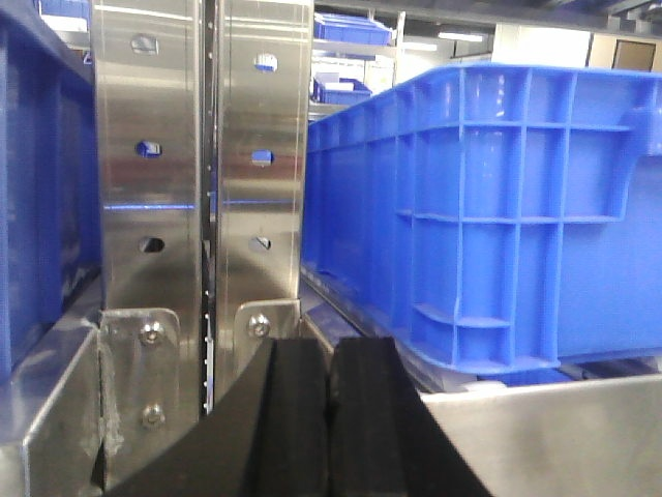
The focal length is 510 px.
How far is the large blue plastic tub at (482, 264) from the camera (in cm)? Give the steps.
Actual size ~ 16.0 cm
Edges: (482, 63), (482, 373)
Size in pixels = 373 - 63 = 310 px
Depth = focal length * actual size / size in pixels = 510 * 16.0 / 310 = 26.3 cm
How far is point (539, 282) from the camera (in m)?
0.289
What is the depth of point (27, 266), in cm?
25.3
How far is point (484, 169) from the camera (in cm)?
27.5
